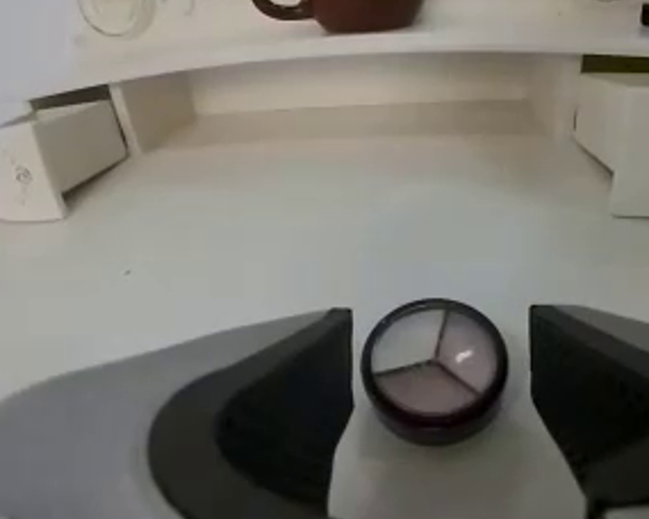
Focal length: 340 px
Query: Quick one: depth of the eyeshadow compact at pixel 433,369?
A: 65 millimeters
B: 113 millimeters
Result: B
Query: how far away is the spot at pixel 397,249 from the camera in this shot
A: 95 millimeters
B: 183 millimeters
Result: B
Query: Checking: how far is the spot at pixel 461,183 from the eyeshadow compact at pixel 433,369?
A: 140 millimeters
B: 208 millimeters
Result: A
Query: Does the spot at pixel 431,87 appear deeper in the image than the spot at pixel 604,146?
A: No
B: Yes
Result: B
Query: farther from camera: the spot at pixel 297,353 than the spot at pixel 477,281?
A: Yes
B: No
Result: B
